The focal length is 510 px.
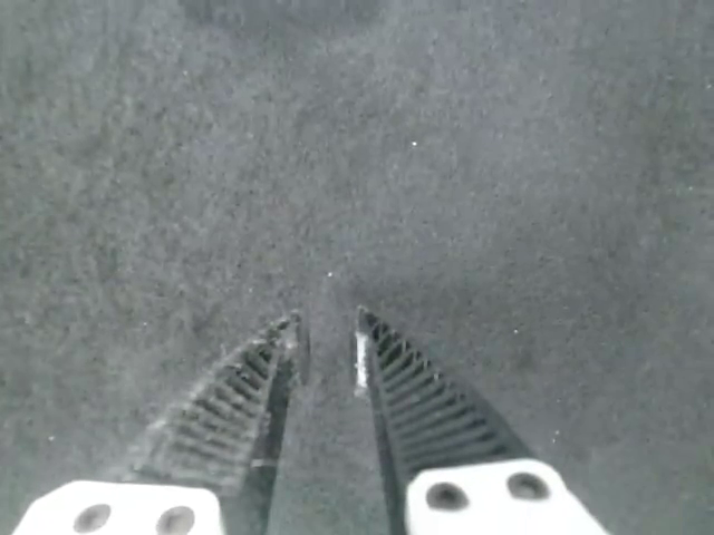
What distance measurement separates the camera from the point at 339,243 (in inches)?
5.49

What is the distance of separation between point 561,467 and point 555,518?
3.83 inches

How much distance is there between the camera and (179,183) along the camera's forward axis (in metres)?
0.134

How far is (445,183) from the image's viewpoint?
0.454ft

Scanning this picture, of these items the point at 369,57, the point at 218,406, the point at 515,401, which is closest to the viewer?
the point at 218,406

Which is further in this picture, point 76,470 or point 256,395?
point 76,470

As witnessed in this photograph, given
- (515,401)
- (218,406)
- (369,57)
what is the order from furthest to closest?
1. (515,401)
2. (369,57)
3. (218,406)

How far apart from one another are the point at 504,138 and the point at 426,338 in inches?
2.34

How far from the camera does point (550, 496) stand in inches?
2.93

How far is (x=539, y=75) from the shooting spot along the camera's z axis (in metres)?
0.135

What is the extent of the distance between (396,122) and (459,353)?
0.068m

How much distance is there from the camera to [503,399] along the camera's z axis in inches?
5.95

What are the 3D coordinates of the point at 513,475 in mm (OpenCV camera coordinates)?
(25, 33, 78)

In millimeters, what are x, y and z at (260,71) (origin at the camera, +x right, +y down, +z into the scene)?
(-23, -48, 130)

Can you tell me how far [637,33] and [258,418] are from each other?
135 mm

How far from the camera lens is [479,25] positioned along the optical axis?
0.431 ft

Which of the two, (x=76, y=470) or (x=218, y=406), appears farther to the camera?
(x=76, y=470)

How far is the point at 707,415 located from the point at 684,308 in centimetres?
3.7

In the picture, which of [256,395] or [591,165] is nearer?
[256,395]

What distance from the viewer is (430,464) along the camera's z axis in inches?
3.25

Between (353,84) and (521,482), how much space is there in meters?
0.100

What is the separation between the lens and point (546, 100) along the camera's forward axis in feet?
0.447

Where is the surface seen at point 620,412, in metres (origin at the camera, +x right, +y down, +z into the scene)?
(0.082, 0.047, 0.154)
